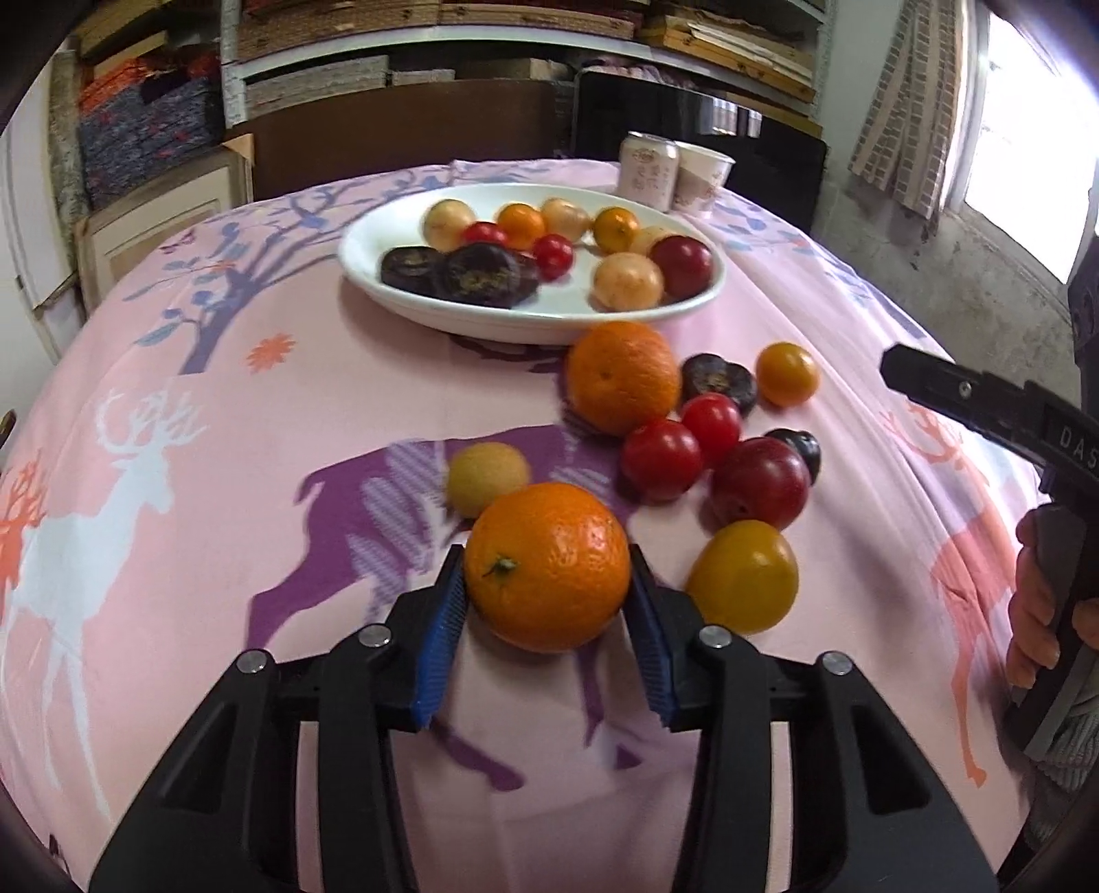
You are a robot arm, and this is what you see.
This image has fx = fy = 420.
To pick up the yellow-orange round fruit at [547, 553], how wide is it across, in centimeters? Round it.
4 cm.
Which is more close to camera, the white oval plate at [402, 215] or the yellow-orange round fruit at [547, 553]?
The yellow-orange round fruit.
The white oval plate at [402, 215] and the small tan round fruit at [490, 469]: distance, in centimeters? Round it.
26 cm.
